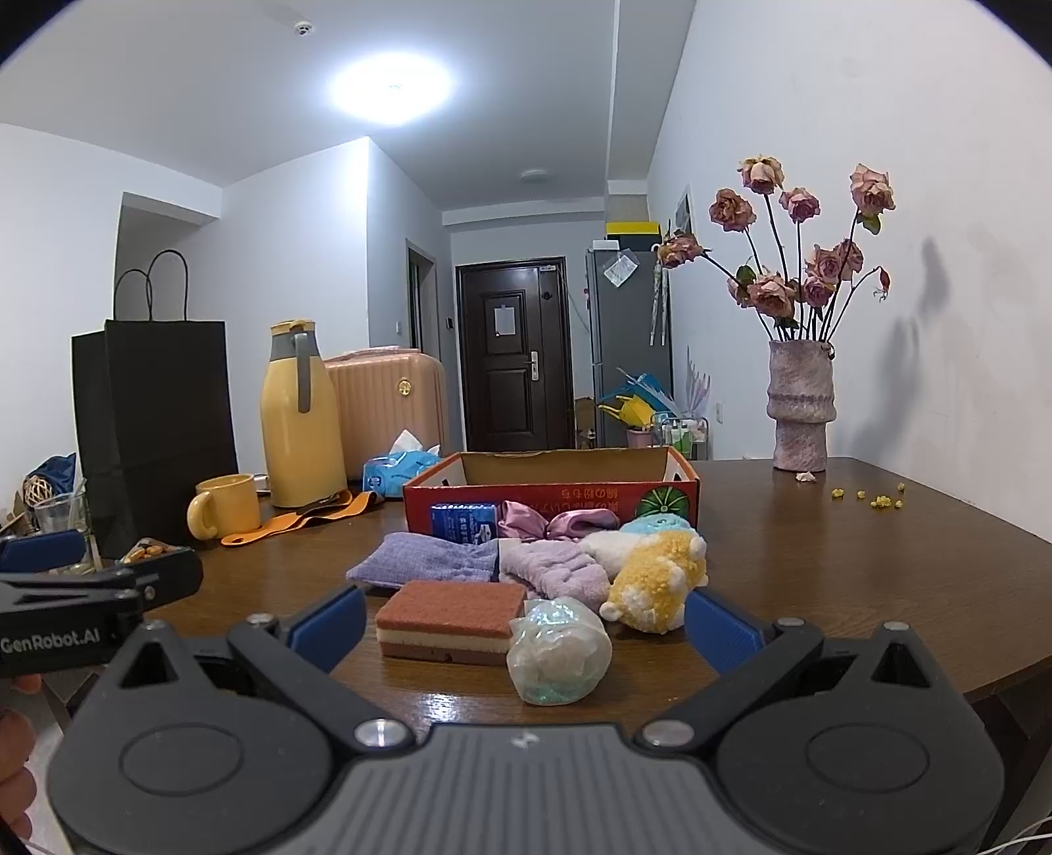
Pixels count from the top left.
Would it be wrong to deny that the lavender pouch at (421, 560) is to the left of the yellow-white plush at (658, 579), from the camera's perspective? Yes
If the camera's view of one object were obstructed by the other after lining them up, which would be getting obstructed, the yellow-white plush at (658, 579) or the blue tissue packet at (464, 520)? The blue tissue packet
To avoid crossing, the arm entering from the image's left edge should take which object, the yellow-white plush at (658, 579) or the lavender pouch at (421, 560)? The lavender pouch
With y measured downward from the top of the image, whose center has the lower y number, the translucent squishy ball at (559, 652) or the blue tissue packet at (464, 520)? The blue tissue packet
